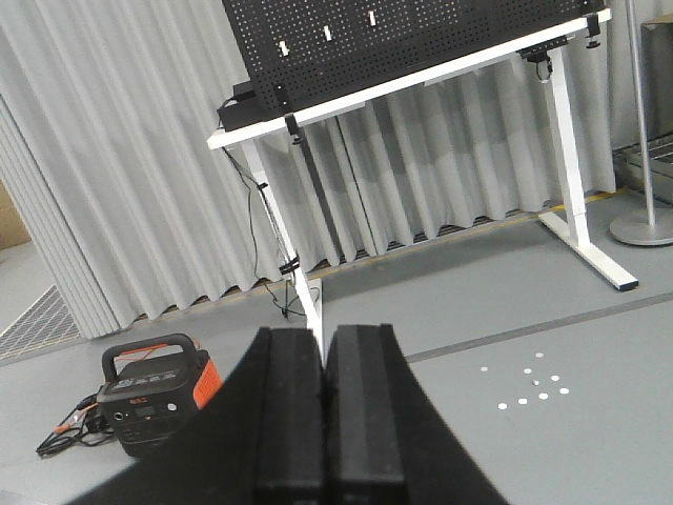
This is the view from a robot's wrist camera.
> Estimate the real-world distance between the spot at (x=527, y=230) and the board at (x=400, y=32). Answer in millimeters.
about 1163 mm
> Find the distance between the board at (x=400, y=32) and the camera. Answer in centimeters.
about 144.5 cm
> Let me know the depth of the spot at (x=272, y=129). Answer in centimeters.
about 150.0 cm
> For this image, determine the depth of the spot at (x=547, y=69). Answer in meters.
about 1.659 m
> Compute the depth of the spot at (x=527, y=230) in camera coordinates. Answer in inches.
about 87.9 in
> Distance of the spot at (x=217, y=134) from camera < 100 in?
yes
